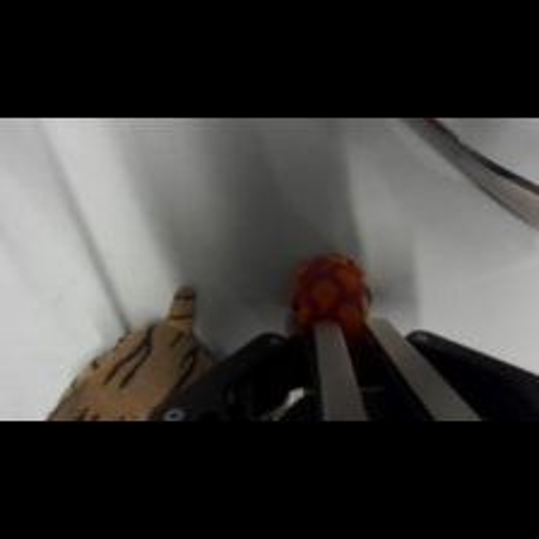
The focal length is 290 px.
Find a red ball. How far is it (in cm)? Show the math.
Pixel: (328, 289)
Endpoints: (291, 287), (366, 303)
Span in pixels = √((366 − 291)² + (303 − 287)²) = 77 px
Actual span ≈ 3.4 cm
Depth = focal length × actual span ÷ span in pixels = 290 × 3.4 ÷ 77 = 12.8 cm
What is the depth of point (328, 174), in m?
0.149
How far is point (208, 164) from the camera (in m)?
0.146
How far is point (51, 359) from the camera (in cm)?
17.1
